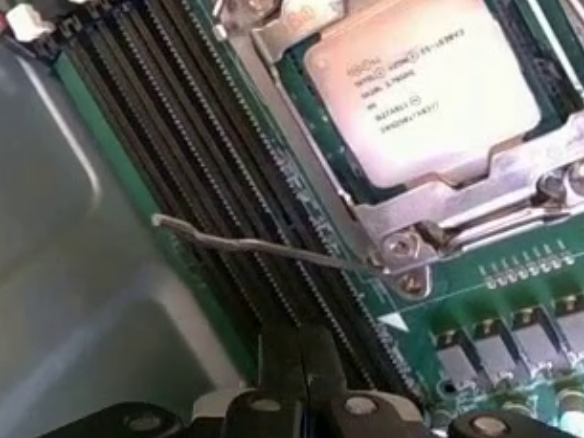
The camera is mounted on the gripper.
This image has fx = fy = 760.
Operator: Suppose the cpu gets bumped rightward in the photo. Does that move it toward the centre?
Robot: No
Operator: From the camera's view, which side of the thin socket lever should I push, right or left, to slide it toward the cpu?
Robot: Left
